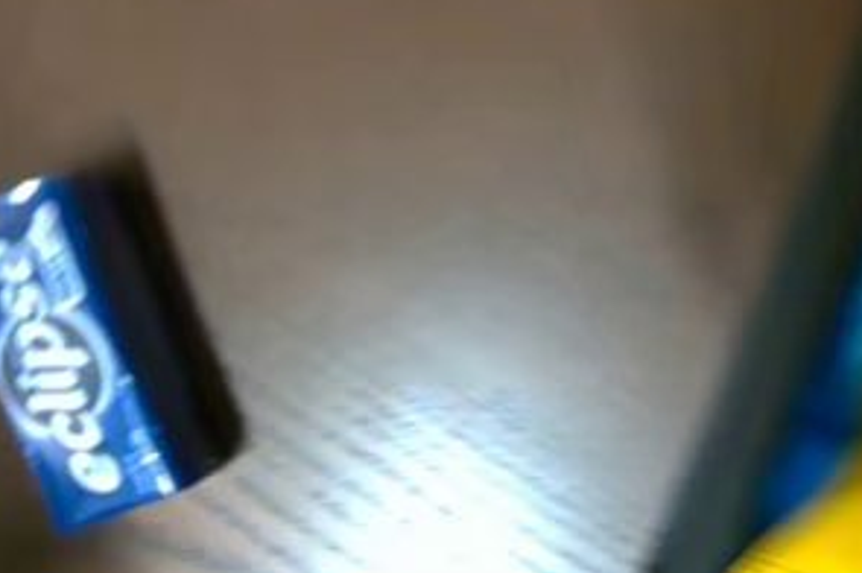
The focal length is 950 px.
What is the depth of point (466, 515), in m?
0.223
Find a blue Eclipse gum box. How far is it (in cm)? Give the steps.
Location: (118, 401)
Edges: (32, 182), (155, 498)
Size in the image = √((155 - 32)² + (498 - 182)²) = 339 px
Physical size ≈ 7.5 cm
Depth = focal length · physical size / size in the image = 950 · 7.5 / 339 = 21.0 cm
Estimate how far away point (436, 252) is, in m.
0.215
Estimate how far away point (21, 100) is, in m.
0.230
